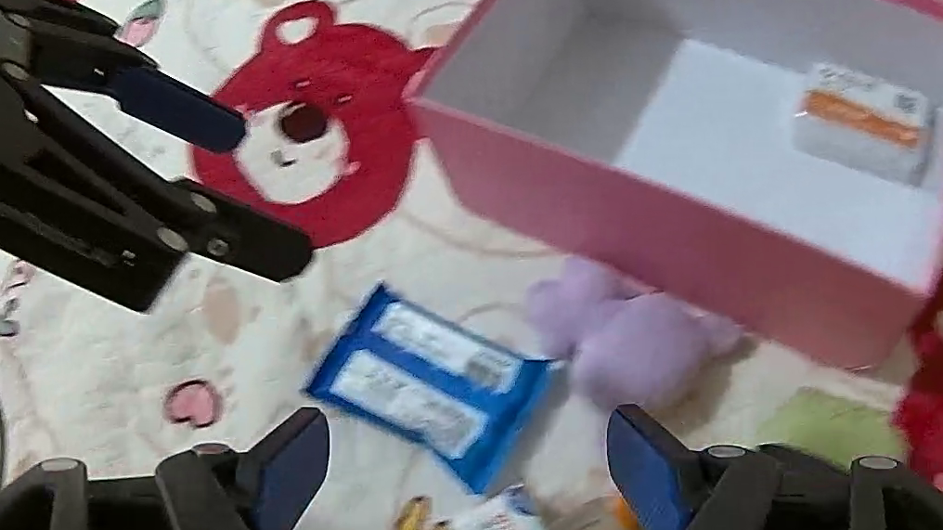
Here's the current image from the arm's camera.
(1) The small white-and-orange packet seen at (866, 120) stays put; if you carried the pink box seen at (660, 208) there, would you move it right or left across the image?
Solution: right
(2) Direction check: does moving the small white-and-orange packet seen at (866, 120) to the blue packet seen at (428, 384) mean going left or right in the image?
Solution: left
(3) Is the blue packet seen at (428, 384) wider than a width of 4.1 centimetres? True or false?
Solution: true
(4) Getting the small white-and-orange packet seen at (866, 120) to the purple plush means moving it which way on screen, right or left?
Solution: left
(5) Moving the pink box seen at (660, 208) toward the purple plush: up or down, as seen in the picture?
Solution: down
